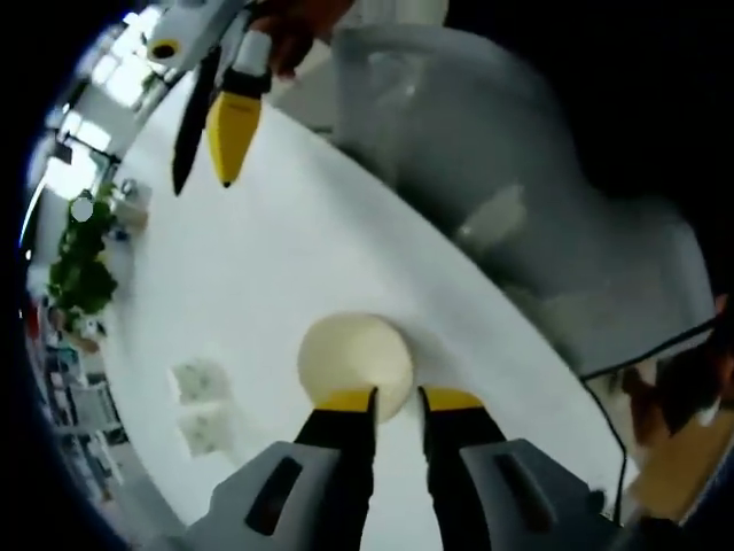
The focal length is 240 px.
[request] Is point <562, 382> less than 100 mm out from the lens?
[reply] no
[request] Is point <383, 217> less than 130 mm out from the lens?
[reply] no
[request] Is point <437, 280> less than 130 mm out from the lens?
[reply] no
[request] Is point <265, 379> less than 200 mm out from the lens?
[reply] no
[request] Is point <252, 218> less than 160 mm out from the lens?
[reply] no
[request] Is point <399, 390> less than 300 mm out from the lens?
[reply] yes
